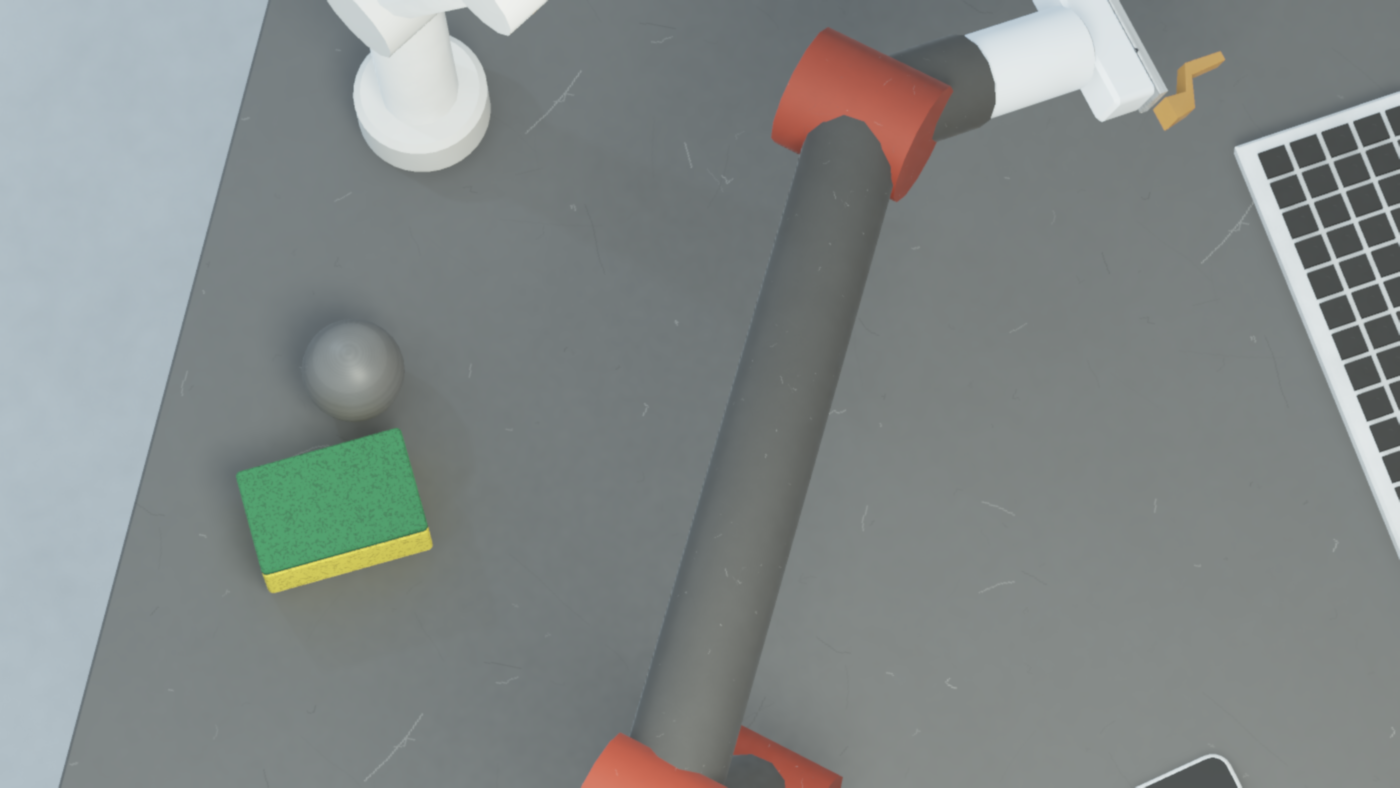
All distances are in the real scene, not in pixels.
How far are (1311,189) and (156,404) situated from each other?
1202 millimetres

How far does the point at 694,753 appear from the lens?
2804mm

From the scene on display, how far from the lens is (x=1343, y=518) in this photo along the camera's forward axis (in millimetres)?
3168

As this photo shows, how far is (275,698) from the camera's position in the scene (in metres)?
3.157

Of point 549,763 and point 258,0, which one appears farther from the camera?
point 258,0

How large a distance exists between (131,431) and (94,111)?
251 millimetres

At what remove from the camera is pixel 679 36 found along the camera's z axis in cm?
327.9

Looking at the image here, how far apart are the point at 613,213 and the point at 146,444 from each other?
981 millimetres

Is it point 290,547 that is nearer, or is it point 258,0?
point 290,547

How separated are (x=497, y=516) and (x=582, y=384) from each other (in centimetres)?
9.0

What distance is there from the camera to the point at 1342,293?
319.7 centimetres

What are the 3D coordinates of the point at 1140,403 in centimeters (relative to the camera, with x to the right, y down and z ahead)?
(24.3, 0.5, 319.5)

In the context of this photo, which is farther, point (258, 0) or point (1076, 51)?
point (258, 0)

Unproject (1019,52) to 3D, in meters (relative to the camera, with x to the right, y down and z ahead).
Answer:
(0.170, -0.181, 3.073)

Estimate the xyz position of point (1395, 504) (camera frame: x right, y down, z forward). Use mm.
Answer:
(379, 60, 3155)

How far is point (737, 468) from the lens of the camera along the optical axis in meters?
2.892

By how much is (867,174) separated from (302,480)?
380mm

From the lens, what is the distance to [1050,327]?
321.2 centimetres

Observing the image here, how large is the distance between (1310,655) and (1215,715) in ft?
0.204

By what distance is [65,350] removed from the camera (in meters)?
4.178

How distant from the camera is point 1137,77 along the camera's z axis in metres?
3.112
